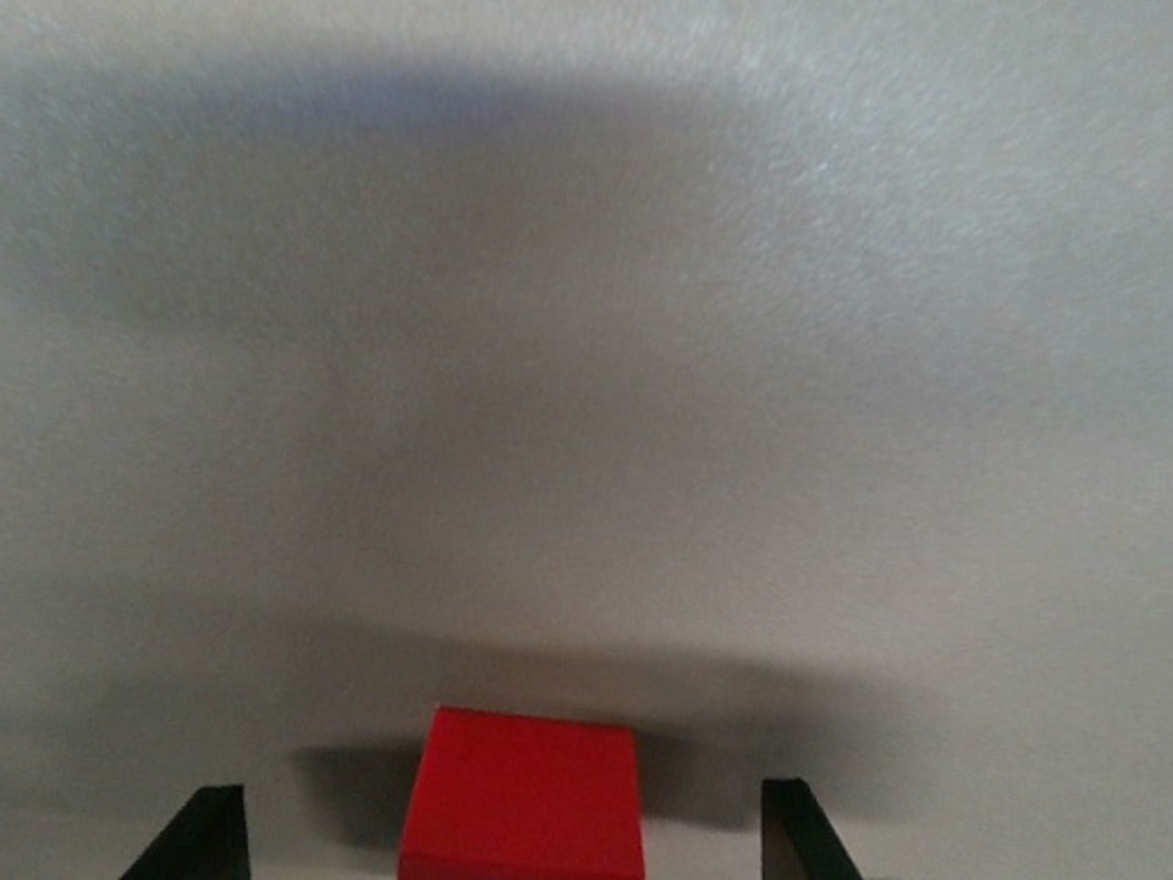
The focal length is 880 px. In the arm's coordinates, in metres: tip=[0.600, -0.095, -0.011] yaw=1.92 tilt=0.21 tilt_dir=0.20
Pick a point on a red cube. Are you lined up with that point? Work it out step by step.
Red cube: at (524, 860)
Where the gripper would land: (505, 797)
Error right in the picture ≈ 0.005 m
Error up in the picture ≈ 0.015 m, ignoring height (the point only appears below the landing spot because of the viewpoint)
Picture right, in the arm's axes = (cos(yaw), sin(yaw)) = (cos(1.92), sin(1.92)) = (-0.342, 0.940)
Picture up, in the arm's axes = (-sin(yaw), cos(yaw)) = (-0.940, -0.342)
Move = error right * picture right + error up * picture up = 0.005 * (-0.342, 0.940) + 0.015 * (-0.940, -0.342) = (-0.016, 0.000) m
Target = tip + move = (0.600, -0.095) + (-0.016, 0.000) = (0.584, -0.095) m
Distance to move = sqrt((-0.016)^2 + 0.000^2) = 0.016 m
Lined up (within 0.02 m)? 0.016 < 0.02, so yes
